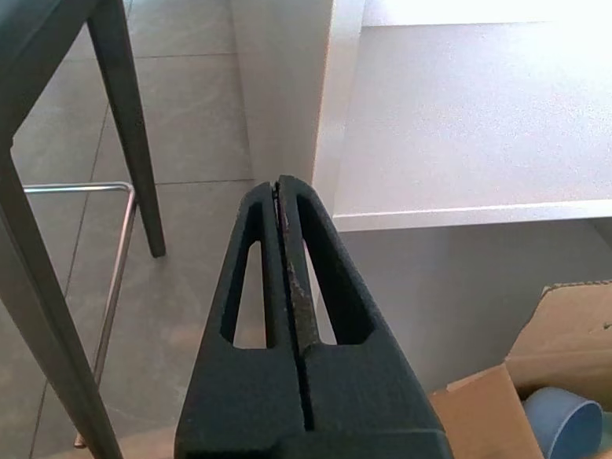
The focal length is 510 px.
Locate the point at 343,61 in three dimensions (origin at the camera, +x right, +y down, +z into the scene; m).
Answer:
(0.021, -0.096, 0.291)

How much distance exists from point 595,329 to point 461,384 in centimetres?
14.6

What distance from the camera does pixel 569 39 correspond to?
0.602 meters

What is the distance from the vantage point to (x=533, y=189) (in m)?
0.423

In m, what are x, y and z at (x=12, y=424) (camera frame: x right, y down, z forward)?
(-0.425, 0.283, 0.686)

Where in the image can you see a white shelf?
(519,124)

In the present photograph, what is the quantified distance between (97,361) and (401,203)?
23.12 inches

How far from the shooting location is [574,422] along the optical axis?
1.905 ft

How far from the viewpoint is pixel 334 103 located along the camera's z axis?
30.9cm

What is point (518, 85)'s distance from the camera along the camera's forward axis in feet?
1.732

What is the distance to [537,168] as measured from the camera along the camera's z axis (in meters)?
0.440

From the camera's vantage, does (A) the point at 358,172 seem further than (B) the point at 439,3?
No

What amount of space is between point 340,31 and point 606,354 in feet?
1.658

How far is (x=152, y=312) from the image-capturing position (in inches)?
33.02

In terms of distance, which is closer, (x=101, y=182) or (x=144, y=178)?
(x=144, y=178)

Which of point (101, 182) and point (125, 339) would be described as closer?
point (125, 339)

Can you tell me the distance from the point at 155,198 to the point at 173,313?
0.647 ft

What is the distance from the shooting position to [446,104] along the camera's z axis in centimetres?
49.9
